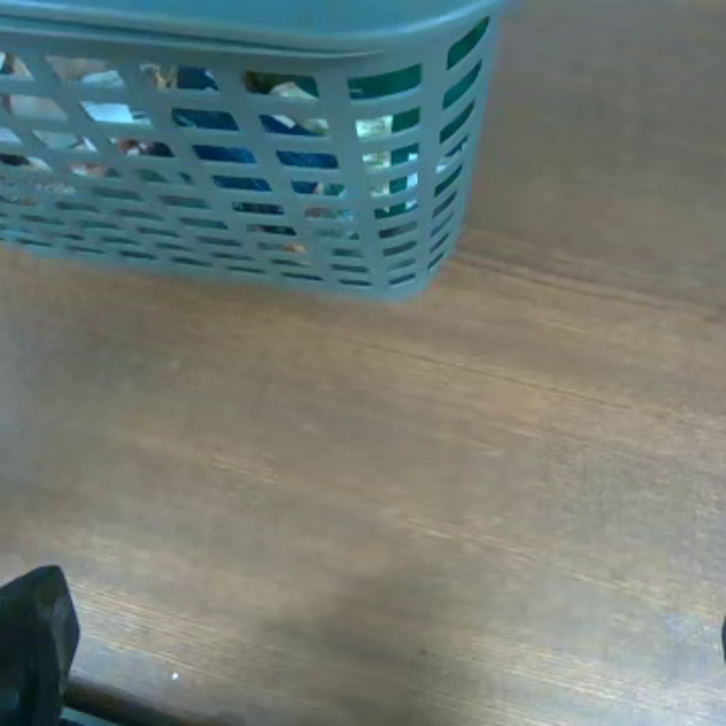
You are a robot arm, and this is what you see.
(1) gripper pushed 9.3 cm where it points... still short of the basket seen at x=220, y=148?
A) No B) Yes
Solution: B) Yes
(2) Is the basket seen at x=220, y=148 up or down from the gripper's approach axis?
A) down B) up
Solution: B) up
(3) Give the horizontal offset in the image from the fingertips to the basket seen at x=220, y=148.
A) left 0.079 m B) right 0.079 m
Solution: A) left 0.079 m
